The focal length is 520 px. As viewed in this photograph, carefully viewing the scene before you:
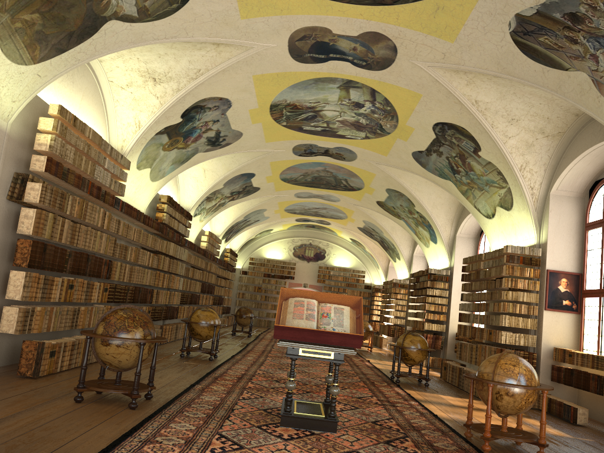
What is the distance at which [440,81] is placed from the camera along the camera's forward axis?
1190 centimetres

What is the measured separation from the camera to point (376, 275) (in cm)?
3854

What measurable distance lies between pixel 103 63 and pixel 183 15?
3061 mm

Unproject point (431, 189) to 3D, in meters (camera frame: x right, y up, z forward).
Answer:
(4.93, 1.80, 19.93)

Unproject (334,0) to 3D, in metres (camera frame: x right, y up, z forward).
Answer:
(0.62, 4.47, 9.87)

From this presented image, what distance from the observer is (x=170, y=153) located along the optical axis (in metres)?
15.5

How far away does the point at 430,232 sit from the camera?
72.7 feet

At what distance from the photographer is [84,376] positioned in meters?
7.50

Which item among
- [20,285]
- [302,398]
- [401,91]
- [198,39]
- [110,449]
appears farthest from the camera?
[401,91]

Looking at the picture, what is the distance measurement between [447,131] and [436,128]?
12.8 inches

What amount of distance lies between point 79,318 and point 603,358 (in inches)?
429

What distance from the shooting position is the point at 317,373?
13.8m

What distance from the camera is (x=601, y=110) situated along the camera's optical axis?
924cm

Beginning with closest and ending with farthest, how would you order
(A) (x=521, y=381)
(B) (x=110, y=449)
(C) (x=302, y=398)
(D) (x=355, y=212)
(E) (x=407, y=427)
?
(B) (x=110, y=449)
(A) (x=521, y=381)
(E) (x=407, y=427)
(C) (x=302, y=398)
(D) (x=355, y=212)

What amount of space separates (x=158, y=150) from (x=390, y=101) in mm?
6543

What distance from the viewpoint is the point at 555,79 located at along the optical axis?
9587 millimetres

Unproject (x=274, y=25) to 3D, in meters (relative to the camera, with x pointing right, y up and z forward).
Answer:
(-0.56, 4.35, 10.76)

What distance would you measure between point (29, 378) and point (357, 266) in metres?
31.0

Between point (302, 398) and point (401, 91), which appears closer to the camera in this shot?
point (302, 398)

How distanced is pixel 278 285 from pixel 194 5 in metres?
29.9

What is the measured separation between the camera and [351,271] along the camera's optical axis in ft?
124

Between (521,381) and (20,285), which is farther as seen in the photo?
(20,285)

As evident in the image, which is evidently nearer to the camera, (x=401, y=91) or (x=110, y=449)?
(x=110, y=449)
